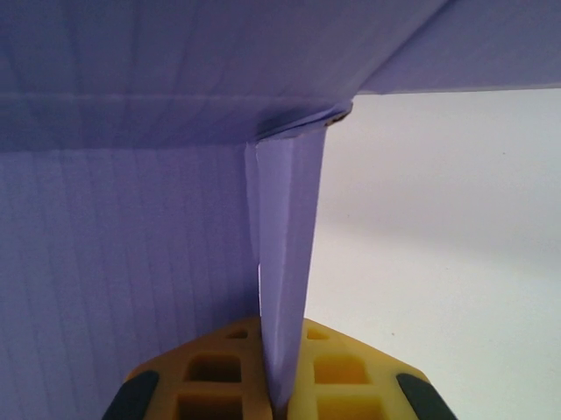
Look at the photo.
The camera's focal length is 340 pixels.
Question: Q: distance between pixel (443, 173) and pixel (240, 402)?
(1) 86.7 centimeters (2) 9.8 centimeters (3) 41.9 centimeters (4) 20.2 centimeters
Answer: 3

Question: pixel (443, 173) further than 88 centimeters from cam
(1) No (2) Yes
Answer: 1

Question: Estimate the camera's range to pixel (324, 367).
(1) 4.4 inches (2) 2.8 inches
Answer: 2

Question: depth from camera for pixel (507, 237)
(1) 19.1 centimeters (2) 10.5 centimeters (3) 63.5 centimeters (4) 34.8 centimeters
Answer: 4

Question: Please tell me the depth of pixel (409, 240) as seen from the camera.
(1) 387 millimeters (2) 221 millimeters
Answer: 1

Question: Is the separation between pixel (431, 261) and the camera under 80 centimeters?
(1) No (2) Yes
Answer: 2

